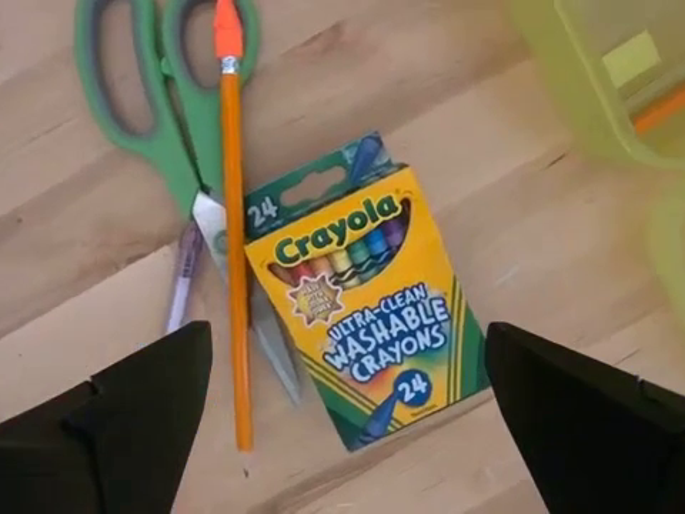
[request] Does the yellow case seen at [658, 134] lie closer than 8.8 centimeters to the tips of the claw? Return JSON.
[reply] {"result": false}
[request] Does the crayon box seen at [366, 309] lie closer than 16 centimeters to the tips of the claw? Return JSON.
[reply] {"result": true}
